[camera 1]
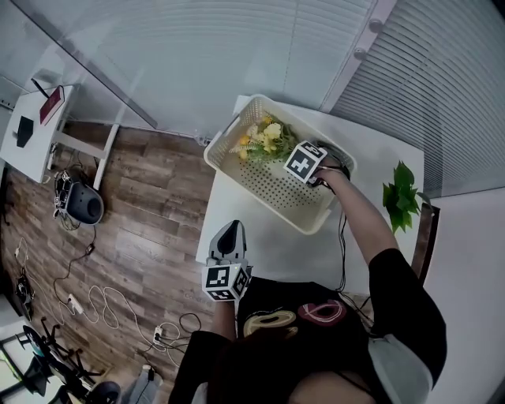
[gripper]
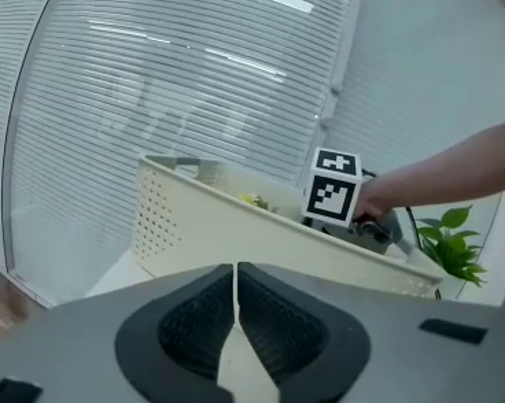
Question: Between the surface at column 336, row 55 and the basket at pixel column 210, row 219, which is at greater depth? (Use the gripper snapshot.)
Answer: The farther one is the surface at column 336, row 55.

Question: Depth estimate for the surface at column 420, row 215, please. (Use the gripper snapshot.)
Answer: Approximately 65.0 centimetres.

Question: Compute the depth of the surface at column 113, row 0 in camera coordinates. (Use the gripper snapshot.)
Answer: The depth is 37.6 centimetres.

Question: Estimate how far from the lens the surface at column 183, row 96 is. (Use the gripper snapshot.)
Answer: I'd say 48.9 centimetres.

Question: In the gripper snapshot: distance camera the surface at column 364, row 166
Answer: That's 57.9 centimetres.

